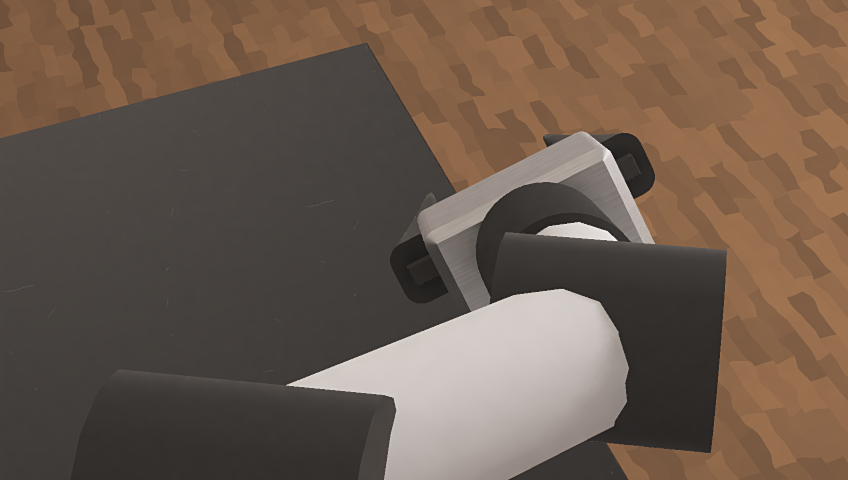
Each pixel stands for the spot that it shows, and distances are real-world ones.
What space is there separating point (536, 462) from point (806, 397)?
1618mm

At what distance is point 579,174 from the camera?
2.031 feet

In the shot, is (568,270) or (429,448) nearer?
(429,448)

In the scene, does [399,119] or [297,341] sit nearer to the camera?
[297,341]

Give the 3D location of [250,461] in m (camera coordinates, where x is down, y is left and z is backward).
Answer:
(0.048, 0.038, -0.364)

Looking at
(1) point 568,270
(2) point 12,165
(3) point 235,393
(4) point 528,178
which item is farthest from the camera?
(2) point 12,165

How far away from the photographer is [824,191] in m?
2.263

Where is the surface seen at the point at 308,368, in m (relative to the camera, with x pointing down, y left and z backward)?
(0.091, 0.082, -1.191)

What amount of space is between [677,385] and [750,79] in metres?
2.056

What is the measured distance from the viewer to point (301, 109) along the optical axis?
1.409 meters

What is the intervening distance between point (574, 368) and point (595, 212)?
5.17 inches

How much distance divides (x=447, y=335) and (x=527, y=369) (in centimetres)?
2.2

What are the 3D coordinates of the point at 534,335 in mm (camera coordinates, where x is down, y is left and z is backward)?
(25, -29, -439)

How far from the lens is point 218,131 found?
139.3 centimetres

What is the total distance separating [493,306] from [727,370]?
1625mm

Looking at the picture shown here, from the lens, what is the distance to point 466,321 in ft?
1.449

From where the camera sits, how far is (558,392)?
0.436m

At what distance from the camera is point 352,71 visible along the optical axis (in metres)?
1.444

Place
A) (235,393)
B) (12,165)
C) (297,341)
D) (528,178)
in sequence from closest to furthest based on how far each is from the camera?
1. (235,393)
2. (528,178)
3. (297,341)
4. (12,165)

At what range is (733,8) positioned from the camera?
8.471 ft

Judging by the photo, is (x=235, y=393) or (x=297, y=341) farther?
(x=297, y=341)

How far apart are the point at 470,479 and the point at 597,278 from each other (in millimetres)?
78

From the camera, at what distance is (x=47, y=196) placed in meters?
1.343
